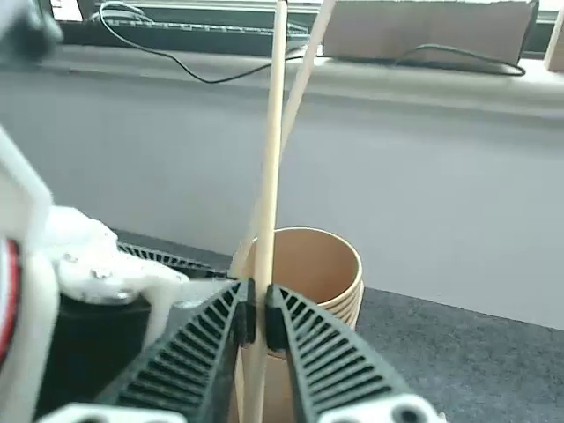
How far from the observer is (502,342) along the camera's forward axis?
42.8 centimetres

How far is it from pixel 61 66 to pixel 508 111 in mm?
534

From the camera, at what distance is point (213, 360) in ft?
0.30

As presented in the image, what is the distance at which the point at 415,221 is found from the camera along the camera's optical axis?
0.45m

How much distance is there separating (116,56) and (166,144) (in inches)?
4.59

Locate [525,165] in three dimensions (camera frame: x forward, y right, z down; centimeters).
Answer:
(38.9, 22.7, -4.6)

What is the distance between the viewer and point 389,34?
14.86 inches

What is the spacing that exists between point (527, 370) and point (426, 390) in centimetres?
11.2

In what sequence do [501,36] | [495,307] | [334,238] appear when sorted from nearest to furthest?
1. [334,238]
2. [501,36]
3. [495,307]

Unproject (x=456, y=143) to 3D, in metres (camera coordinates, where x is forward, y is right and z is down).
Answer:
(0.403, 0.165, -0.069)

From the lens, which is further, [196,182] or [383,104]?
[196,182]

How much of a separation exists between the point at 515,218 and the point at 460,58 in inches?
6.83

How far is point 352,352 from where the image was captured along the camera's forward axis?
0.09 meters

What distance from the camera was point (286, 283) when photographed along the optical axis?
0.28m

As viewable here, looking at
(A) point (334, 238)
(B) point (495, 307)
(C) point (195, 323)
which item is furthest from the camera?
(B) point (495, 307)

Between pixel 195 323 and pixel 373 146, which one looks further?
pixel 373 146

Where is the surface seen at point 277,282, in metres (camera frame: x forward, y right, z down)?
(0.282, -0.011, 0.050)

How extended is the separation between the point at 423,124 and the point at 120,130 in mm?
395

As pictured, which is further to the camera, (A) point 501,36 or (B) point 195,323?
(A) point 501,36

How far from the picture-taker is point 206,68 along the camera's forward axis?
0.45 metres

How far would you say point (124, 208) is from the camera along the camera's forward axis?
60.4 centimetres

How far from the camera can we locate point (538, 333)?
44.1 centimetres

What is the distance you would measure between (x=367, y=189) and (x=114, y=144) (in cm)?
35.7
